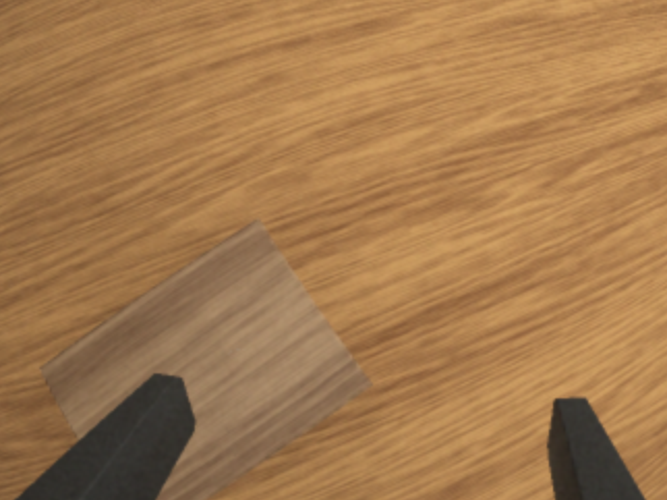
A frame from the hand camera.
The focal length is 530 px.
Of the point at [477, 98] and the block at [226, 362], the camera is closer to the block at [226, 362].
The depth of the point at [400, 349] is 20.7 centimeters.
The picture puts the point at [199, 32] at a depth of 23.6 centimeters.
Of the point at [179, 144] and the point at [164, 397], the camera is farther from the point at [179, 144].
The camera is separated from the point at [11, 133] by 22.2 centimeters.
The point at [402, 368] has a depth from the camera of 20.5 centimeters.
